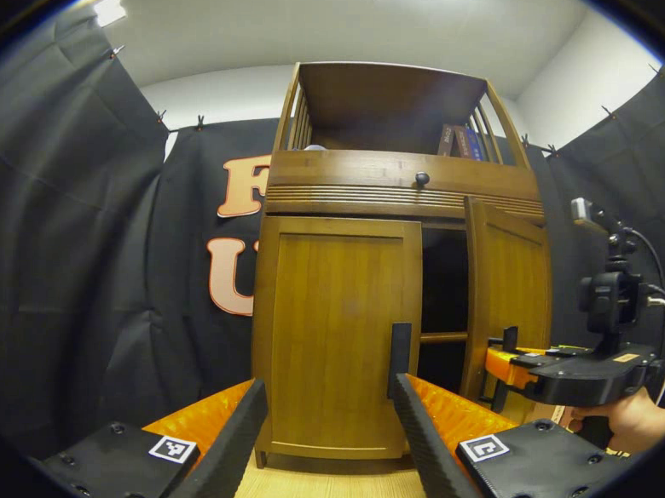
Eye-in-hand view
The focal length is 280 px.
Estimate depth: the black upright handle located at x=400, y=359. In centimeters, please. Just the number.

38.9

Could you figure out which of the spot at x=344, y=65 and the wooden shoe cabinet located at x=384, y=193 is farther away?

spot at x=344, y=65

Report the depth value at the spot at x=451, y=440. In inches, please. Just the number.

2.8

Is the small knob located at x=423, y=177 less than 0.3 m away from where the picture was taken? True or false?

false

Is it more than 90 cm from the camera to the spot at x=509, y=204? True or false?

false

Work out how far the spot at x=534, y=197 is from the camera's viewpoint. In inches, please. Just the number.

17.9

